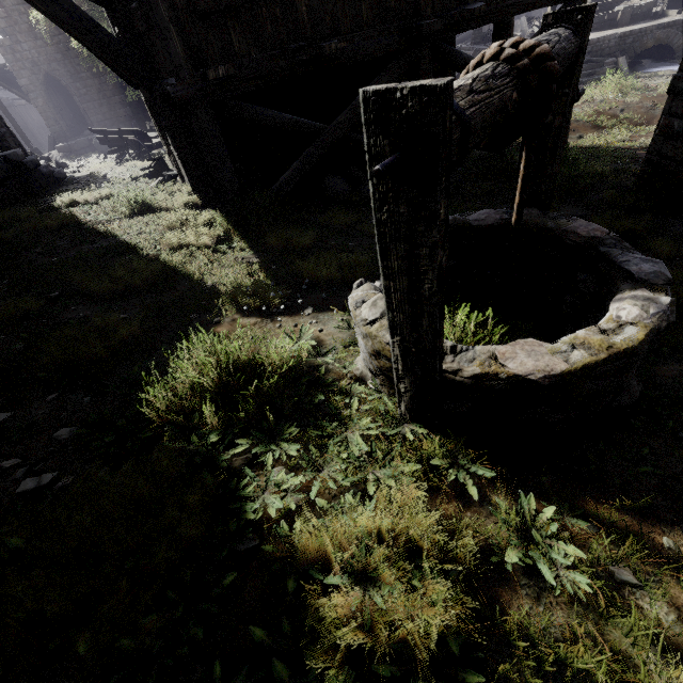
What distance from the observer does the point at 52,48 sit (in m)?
23.4

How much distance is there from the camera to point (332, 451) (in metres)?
2.03

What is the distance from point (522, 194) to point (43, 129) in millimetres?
61165

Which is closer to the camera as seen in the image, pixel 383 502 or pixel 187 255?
pixel 383 502

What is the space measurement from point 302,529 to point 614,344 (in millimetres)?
1828

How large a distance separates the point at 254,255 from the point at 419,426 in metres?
4.32

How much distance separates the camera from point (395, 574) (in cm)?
138

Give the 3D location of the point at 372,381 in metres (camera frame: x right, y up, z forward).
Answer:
(0.24, -0.31, 2.65)

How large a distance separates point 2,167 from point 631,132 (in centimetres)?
2081

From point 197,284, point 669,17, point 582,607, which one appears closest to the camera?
point 582,607

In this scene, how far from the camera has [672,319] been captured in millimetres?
1823

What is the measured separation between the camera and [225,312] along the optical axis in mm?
3859

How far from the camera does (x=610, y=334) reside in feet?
5.80

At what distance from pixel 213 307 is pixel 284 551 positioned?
2998 mm

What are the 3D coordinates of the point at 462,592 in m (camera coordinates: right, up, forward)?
(0.51, -1.06, 1.44)

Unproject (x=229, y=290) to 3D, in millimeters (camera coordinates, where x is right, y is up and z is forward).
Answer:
(-1291, 587, 3953)

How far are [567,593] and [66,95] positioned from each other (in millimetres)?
42677

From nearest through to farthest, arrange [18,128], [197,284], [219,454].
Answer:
1. [219,454]
2. [197,284]
3. [18,128]

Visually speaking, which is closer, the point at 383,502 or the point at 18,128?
the point at 383,502

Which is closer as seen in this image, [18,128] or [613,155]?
[613,155]

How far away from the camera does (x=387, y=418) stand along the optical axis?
7.47 ft

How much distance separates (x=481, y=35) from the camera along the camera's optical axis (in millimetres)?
24391

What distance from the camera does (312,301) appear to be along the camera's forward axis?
13.3 ft
